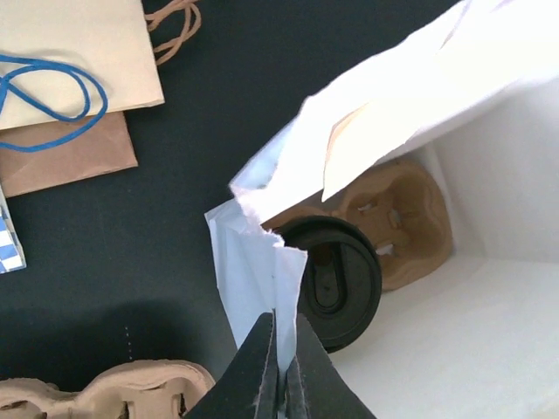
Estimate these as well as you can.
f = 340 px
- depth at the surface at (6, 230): 26.9 centimetres
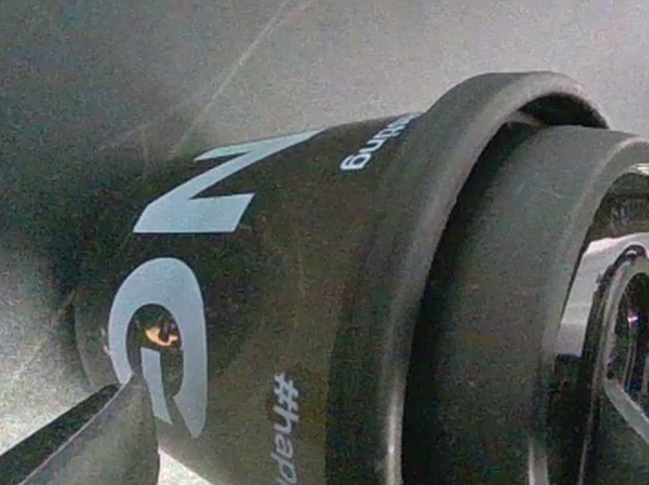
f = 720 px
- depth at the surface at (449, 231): 8.4 centimetres
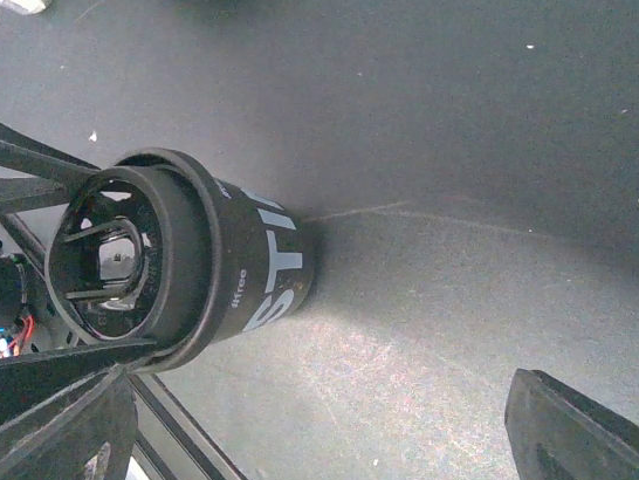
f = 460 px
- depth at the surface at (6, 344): 39.4 centimetres
